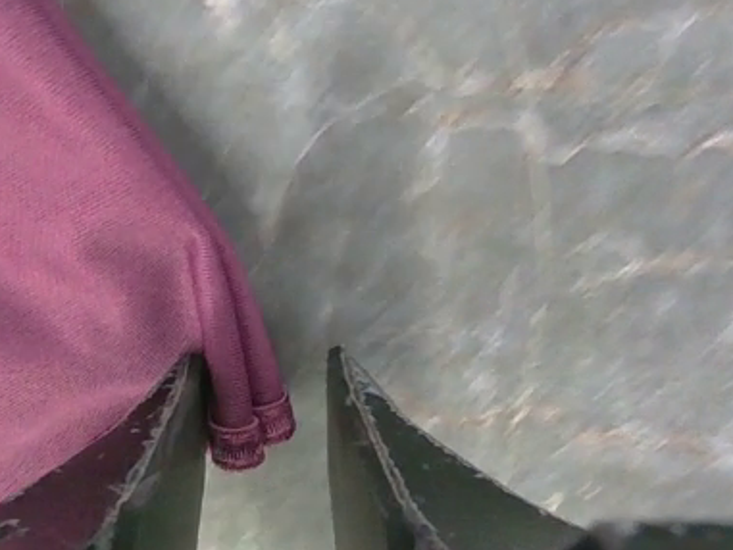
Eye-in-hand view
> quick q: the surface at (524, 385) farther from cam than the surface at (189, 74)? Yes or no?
Yes.
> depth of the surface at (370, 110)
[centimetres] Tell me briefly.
From the lens, the surface at (370, 110) is about 14.4 centimetres away.
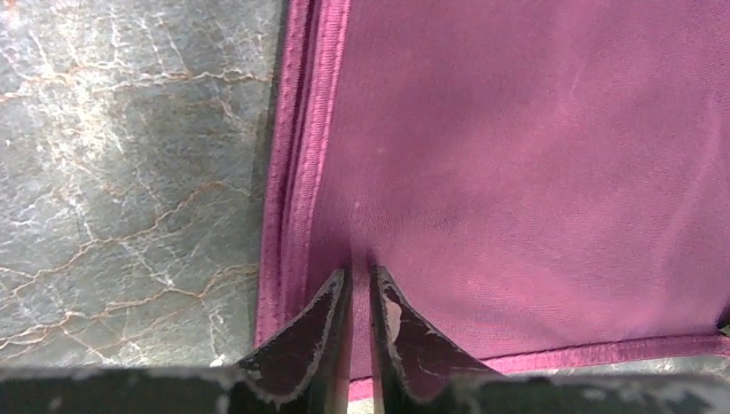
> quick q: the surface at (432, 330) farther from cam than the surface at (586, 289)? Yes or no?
No.
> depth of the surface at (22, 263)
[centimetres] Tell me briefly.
From the lens, the surface at (22, 263) is about 12.0 centimetres away.
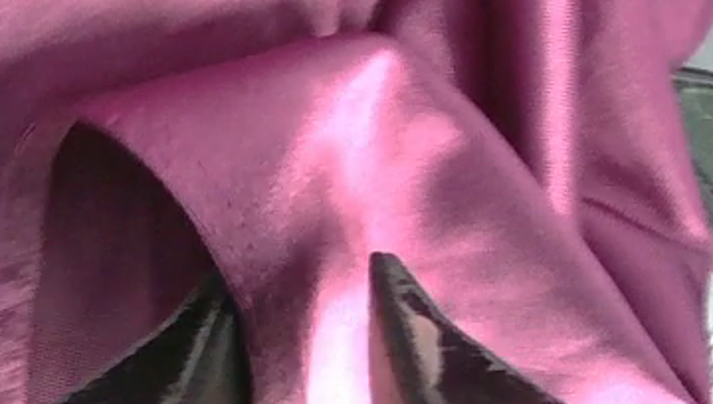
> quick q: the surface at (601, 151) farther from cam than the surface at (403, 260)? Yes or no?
Yes.
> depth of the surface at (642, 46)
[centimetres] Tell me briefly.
From the lens, the surface at (642, 46) is about 20.0 centimetres away.
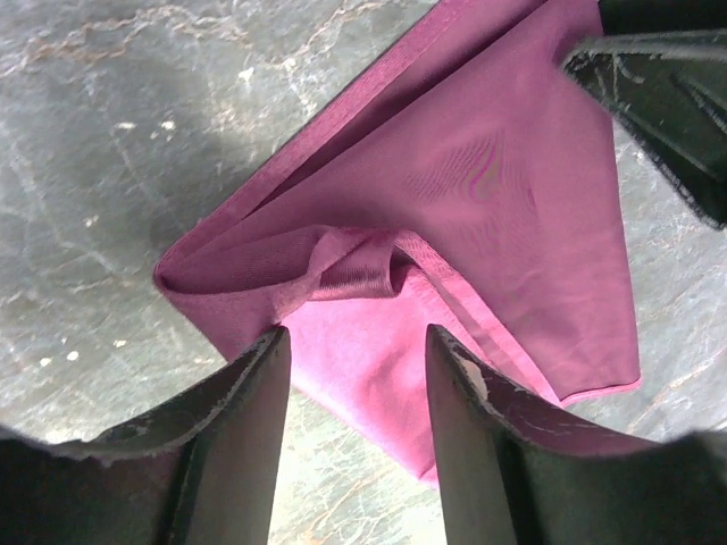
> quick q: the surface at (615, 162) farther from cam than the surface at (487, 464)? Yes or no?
Yes.
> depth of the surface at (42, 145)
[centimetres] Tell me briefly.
From the lens, the surface at (42, 145) is about 12.3 centimetres away.
